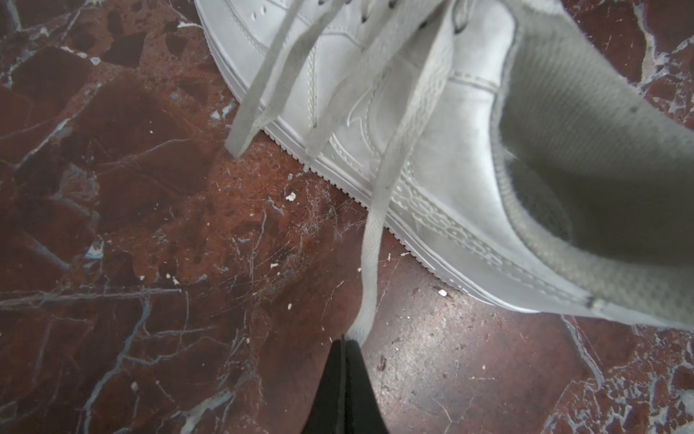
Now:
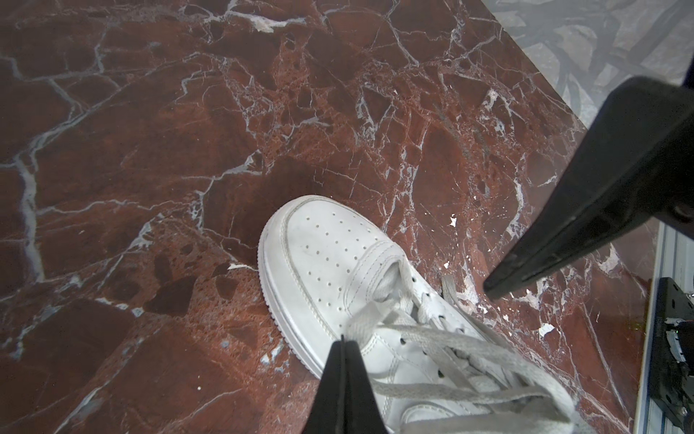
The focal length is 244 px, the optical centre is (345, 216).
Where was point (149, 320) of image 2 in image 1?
[106, 69]
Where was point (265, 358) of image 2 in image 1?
[215, 114]
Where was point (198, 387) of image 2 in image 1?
[151, 131]
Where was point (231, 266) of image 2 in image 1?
[180, 24]
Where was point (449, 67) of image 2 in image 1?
out of view
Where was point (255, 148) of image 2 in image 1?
out of view
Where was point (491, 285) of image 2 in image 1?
moved
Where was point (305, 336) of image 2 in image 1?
[232, 57]
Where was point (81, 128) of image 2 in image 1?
out of view
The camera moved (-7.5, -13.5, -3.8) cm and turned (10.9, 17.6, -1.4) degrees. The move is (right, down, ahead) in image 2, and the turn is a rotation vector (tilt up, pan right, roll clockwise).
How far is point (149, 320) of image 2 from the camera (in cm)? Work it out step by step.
In image 1: (106, 69)
Lens distortion: small, but non-square pixels can throw off triangulation
Depth by eye ~ 16.1 cm
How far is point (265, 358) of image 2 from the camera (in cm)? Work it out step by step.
In image 1: (215, 114)
Lens distortion: small, but non-square pixels can throw off triangulation
Depth by eye ~ 17.8 cm
